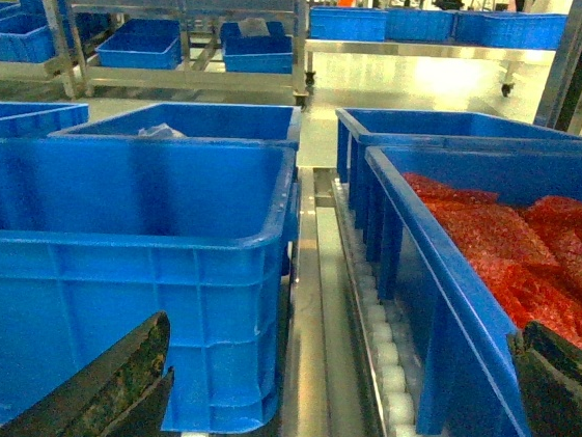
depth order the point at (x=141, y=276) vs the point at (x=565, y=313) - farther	the point at (x=565, y=313)
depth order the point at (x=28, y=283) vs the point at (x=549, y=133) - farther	the point at (x=549, y=133)
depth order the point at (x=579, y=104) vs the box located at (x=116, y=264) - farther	the point at (x=579, y=104)
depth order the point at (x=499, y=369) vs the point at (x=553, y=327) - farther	the point at (x=553, y=327)
